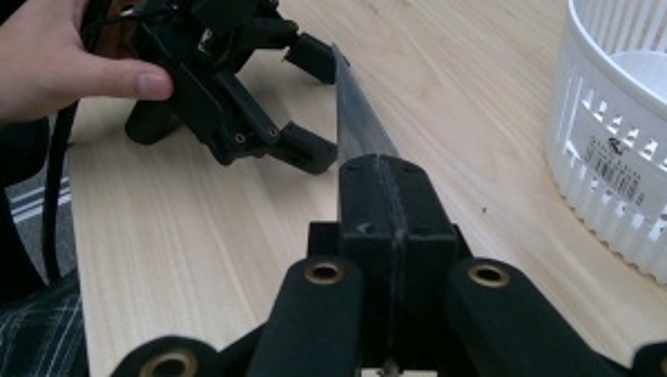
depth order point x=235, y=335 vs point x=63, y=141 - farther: Point x=63, y=141
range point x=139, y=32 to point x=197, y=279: 13.6 cm
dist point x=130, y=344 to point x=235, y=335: 5.5 cm
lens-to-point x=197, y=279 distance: 26.8 cm
